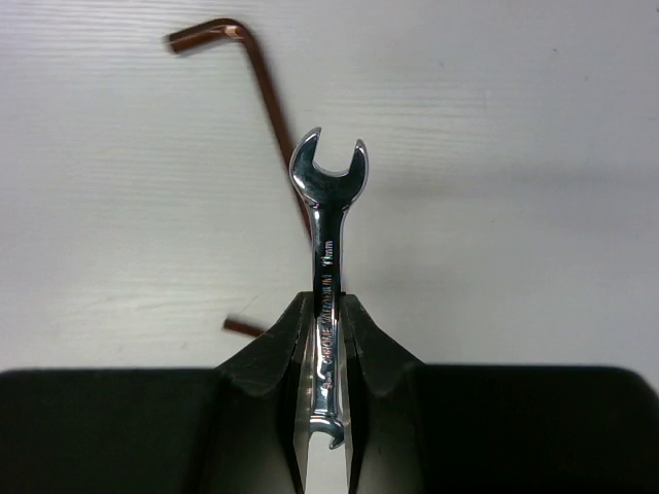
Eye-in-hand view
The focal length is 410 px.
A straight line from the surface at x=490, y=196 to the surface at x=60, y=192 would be 221 mm long.
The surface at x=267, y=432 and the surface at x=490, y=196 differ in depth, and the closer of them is the surface at x=267, y=432.
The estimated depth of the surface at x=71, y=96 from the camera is 188 mm.
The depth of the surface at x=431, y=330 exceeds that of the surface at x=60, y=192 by 37 mm.
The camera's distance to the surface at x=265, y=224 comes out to 213 mm.
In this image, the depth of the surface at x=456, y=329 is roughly 239 mm.
